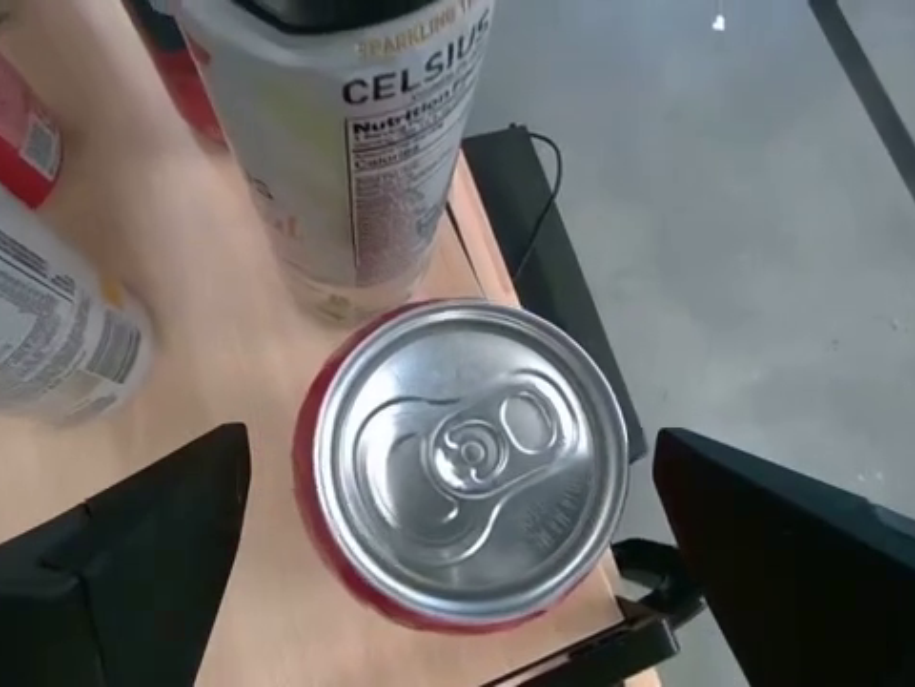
> How far would my fingertips travel in a straight line to get to the red can at pixel (466, 458)?
about 0.3 centimeters
